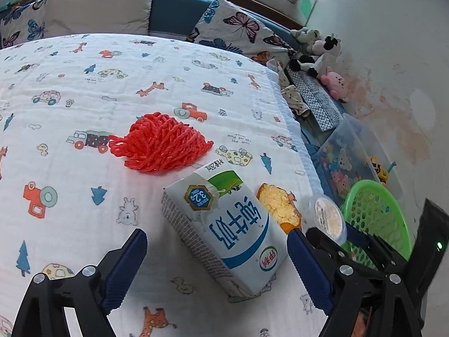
Q: Is the boxy milk carton seen at (x=211, y=209) under 30 mm across?
A: no
Q: Which horizontal direction in the frame leads the boxy milk carton seen at (x=211, y=209) to the basket seen at (x=371, y=209)?
A: right
Q: Okay, so there's the boxy milk carton seen at (x=211, y=209). Is the basket seen at (x=371, y=209) farther from the camera than that, or closer?
A: farther
